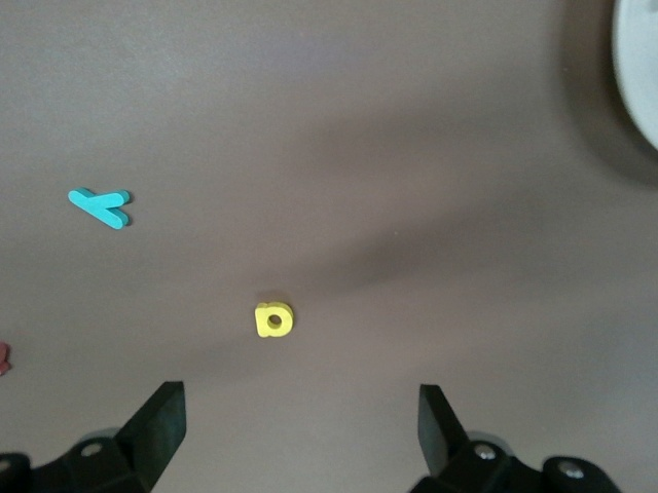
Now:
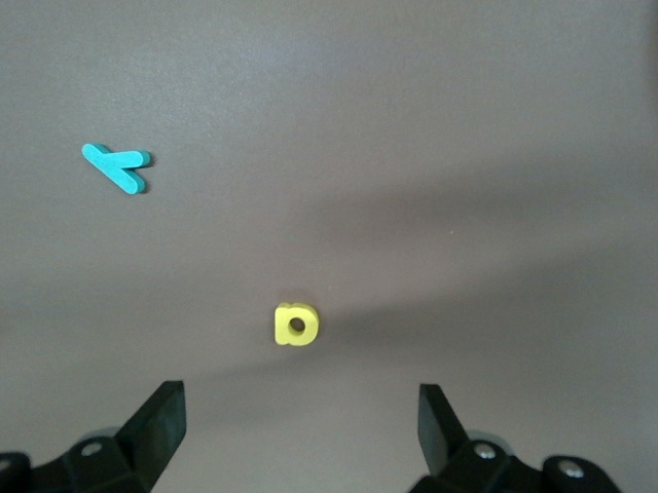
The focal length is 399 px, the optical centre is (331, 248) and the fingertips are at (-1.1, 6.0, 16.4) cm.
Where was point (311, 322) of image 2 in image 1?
[287, 317]
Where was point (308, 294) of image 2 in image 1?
[282, 294]
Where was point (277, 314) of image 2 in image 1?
[256, 313]
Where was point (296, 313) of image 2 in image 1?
[273, 311]
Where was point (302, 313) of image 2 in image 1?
[278, 311]
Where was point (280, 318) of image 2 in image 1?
[259, 316]
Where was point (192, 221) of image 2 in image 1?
[174, 244]
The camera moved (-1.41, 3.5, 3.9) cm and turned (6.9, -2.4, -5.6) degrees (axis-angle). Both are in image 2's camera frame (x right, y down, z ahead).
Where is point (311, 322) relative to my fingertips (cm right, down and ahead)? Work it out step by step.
Match in image 1: (287, 317)
Lens distortion: small
Without the rotation = (287, 317) rotated by (-6.9, 2.4, 5.6) degrees = (294, 363)
Disparity in y = 363 − 322 = 41 px
Pixels from centre = 363 − 248 = 115 px
Depth = (focal length × move down − pixels from centre × move ahead) ÷ disparity = (399 × 3.5 − 115 × 3.9) ÷ 41 = (1396.5 − 448.5) ÷ 41 = 948 ÷ 41 = 23.1 cm
Right of the camera = (x − centre x) × depth ÷ focal length = (311 − 331) × 23.1 ÷ 399 = -1.2 cm
Down from the camera = (y − centre y) × depth ÷ focal length = (322 − 248) × 23.1 ÷ 399 = 4.3 cm
Offset = (right, down, depth) − fingertips = (-1.2, 4.3, 23.1) − (-1.1, 6.0, 16.4) = (-0.1, -1.7, 6.7) cm
Would the fingertips close on that exact spot? no
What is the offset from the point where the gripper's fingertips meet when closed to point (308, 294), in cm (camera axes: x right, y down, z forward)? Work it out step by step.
Match in image 1: (282, 294)
Lens distortion: small
Without the rotation = (282, 294) rotated by (-6.9, 2.4, 5.6) degrees = (291, 339)
Disparity in y = 339 − 294 = 45 px
Pixels from centre = 339 − 248 = 91 px
Depth = (focal length × move down − pixels from centre × move ahead) ÷ disparity = (399 × 3.5 − 91 × 3.9) ÷ 45 = (1396.5 − 354.9) ÷ 45 = 1041.6 ÷ 45 = 23.1 cm
Right of the camera = (x − centre x) × depth ÷ focal length = (308 − 331) × 23.1 ÷ 399 = -1.3 cm
Down from the camera = (y − centre y) × depth ÷ focal length = (294 − 248) × 23.1 ÷ 399 = 2.7 cm
Offset = (right, down, depth) − fingertips = (-1.3, 2.7, 23.1) − (-1.1, 6.0, 16.4) = (-0.2, -3.3, 6.7) cm
Would the fingertips close on that exact spot? no
